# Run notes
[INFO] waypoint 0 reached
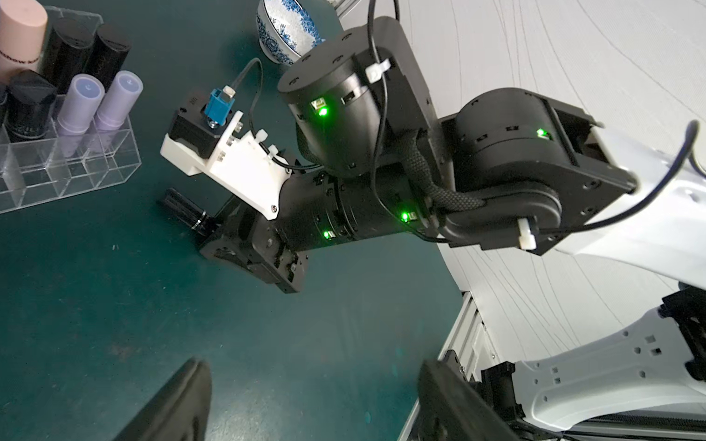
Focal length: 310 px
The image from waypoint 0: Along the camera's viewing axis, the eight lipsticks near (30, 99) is 14.5 centimetres out.
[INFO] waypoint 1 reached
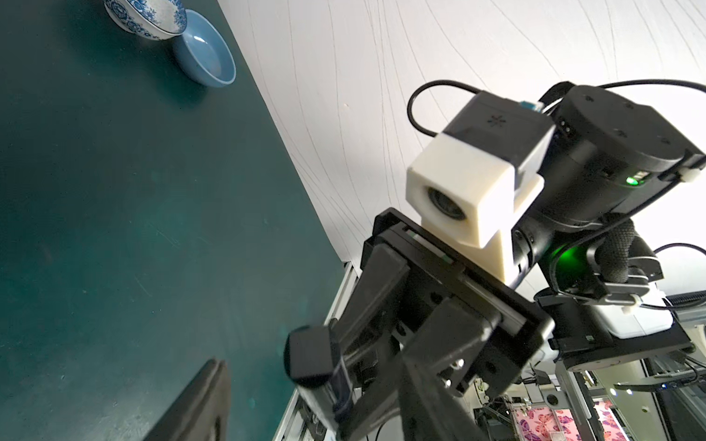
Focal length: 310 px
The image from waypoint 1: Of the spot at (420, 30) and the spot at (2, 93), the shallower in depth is the spot at (2, 93).
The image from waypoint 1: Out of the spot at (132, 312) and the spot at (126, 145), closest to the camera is the spot at (132, 312).
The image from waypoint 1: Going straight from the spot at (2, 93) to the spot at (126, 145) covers 10.7 centimetres.
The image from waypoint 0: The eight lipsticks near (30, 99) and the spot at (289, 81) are 14.1 centimetres apart.
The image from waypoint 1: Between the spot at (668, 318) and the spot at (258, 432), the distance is 40.3 centimetres.
